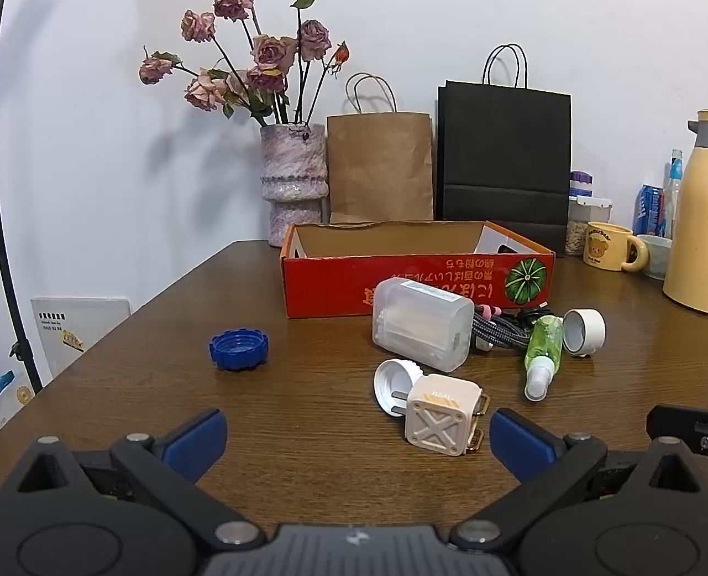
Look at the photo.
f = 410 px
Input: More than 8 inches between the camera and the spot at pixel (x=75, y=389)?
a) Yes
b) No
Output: a
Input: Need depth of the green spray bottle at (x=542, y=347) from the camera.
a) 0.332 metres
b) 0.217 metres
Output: a
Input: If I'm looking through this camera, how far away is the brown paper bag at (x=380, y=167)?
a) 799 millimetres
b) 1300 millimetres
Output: a
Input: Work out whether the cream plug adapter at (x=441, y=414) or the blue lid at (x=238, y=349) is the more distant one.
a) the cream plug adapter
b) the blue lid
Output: b
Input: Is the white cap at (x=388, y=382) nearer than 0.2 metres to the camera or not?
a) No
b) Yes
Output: a
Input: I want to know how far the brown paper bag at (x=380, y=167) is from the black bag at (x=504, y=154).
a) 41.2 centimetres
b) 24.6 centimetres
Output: b
